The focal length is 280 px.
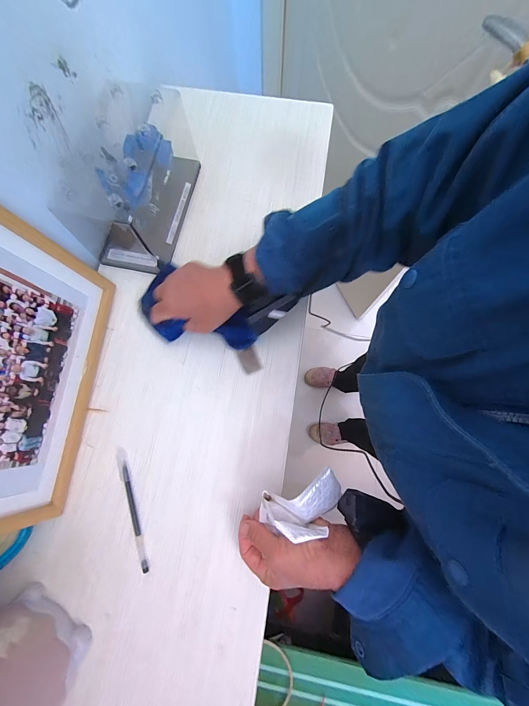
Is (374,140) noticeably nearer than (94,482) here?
No

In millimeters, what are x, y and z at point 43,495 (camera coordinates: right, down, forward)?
(-262, 168, 331)

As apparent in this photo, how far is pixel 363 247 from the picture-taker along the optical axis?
0.960ft

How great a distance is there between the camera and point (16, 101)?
0.998 ft

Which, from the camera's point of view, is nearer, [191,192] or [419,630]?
[419,630]

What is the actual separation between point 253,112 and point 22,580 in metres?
0.800

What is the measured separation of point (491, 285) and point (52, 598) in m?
0.527

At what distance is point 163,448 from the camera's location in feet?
1.216

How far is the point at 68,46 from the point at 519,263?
54.3 cm

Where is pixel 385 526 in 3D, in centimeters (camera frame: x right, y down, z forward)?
(13.1, 18.8, 30.3)

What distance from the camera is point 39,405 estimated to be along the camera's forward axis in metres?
0.322

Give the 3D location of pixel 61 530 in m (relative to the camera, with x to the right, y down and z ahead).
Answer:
(-0.254, 0.221, 0.348)

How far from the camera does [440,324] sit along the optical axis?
195 mm

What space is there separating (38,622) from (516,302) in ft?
1.686

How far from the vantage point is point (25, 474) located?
0.313 meters

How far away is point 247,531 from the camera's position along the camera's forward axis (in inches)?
12.52

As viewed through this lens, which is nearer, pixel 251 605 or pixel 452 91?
pixel 251 605

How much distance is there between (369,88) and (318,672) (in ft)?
4.253

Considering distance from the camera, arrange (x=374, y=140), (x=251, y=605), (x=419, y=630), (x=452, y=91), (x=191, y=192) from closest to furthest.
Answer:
(x=419, y=630), (x=251, y=605), (x=191, y=192), (x=452, y=91), (x=374, y=140)

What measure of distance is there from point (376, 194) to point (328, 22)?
2.812 feet

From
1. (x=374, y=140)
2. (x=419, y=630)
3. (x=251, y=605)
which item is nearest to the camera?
(x=419, y=630)

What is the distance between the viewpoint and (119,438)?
0.374 m

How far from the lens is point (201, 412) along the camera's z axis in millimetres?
383
